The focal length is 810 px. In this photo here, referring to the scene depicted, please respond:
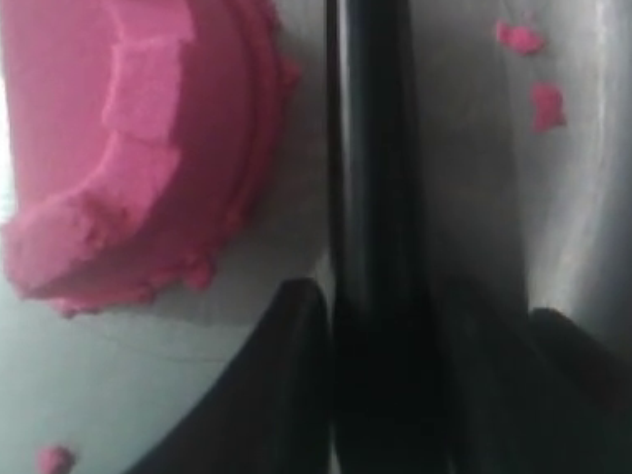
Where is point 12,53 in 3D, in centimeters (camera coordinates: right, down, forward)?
(-4.8, -2.9, 13.0)

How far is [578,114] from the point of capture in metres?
0.146

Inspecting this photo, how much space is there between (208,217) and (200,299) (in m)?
0.021

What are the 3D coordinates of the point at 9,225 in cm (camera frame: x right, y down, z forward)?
(-4.5, -0.2, 12.3)

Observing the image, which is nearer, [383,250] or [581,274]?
[383,250]

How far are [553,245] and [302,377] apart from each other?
6.8 cm

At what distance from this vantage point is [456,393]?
0.102 metres

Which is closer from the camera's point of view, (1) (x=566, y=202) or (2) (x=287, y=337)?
(2) (x=287, y=337)

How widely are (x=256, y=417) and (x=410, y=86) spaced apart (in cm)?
6.5

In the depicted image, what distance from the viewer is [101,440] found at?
0.155 metres

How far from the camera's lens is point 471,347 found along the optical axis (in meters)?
0.096

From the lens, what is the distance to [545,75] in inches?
5.83

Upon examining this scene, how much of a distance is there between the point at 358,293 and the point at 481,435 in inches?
1.52

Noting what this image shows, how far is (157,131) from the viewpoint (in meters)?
0.120

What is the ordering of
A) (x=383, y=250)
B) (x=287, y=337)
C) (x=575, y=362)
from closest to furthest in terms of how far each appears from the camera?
(x=287, y=337)
(x=383, y=250)
(x=575, y=362)

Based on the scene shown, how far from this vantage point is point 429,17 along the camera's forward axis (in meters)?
0.153

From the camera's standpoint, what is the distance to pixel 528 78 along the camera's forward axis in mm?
149
